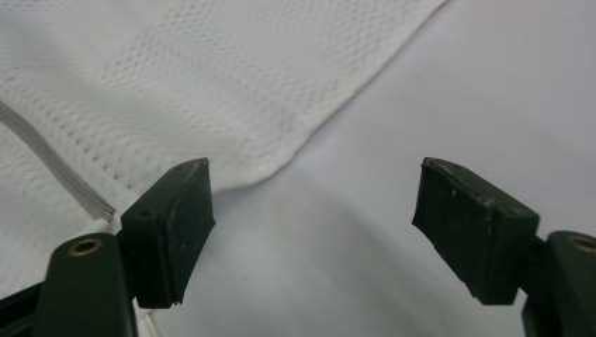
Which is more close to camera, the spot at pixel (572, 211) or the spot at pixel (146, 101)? the spot at pixel (572, 211)
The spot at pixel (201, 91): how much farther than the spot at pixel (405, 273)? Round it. 0.05 m
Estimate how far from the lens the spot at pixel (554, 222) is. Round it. 0.13 m
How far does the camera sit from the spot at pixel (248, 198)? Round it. 0.16 m
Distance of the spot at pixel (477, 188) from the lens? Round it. 0.08 m
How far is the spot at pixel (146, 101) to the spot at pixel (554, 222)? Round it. 0.22 m
